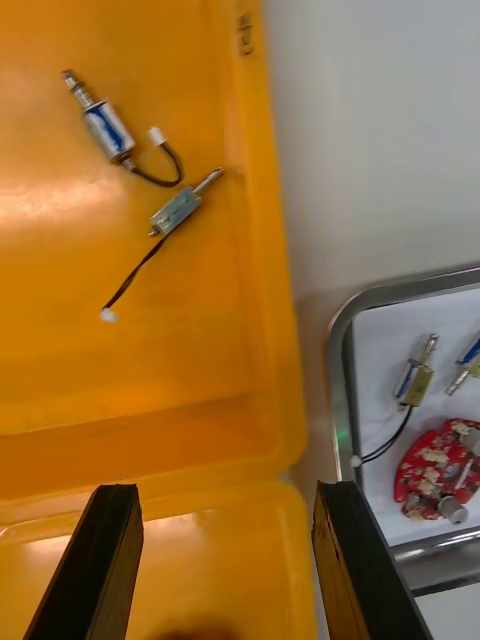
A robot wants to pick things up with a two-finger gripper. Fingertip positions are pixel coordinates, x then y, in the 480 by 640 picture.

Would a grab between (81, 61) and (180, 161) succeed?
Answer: No

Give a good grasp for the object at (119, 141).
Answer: [[88, 161], [143, 122]]

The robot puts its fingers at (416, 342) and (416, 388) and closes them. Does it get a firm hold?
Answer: No

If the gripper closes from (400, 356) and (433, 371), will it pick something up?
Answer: Yes

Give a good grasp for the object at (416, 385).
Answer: [[390, 345], [439, 391]]

